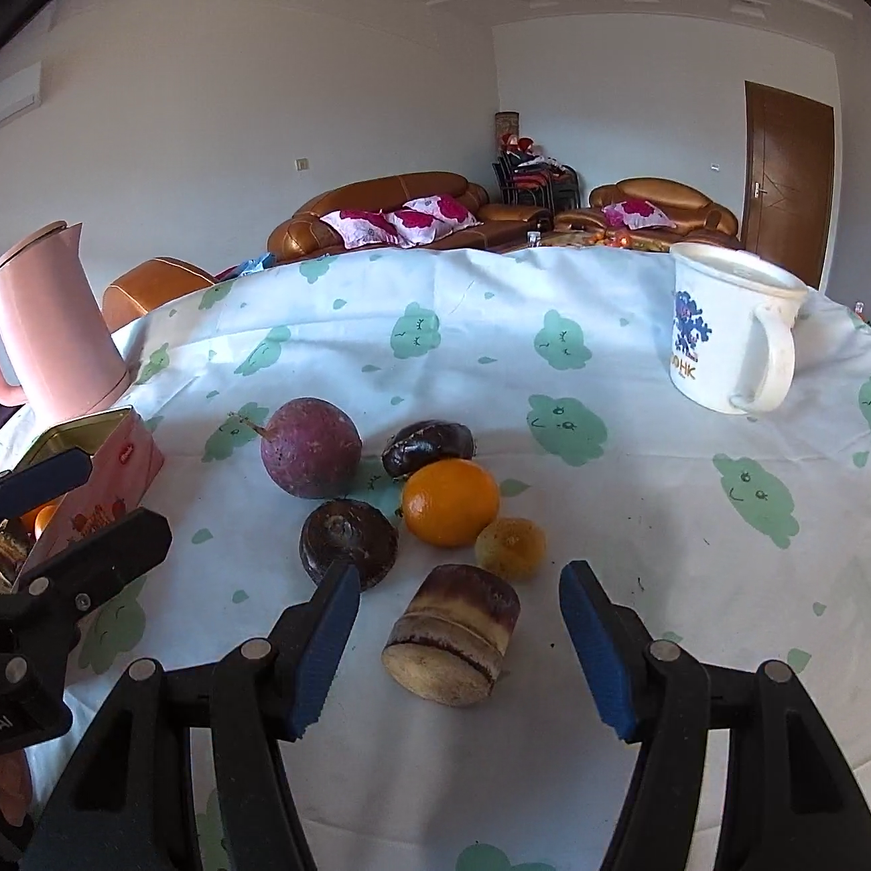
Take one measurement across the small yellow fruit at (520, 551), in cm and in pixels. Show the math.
Actual size ~ 2.6 cm
Endpoints: (481, 531), (542, 563)
Apparent size = sqrt((542 - 481)**2 + (563 - 531)**2) = 69 px
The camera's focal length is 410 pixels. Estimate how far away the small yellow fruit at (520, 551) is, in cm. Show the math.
Depth = focal length * actual size / apparent size = 410 * 2.6 / 69 = 15.4 cm
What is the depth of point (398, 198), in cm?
255.4
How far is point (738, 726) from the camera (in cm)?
5.5
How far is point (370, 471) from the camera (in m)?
0.22
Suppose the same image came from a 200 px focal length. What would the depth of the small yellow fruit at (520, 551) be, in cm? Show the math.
Depth = focal length * actual size / apparent size = 200 * 2.6 / 69 = 7.5 cm
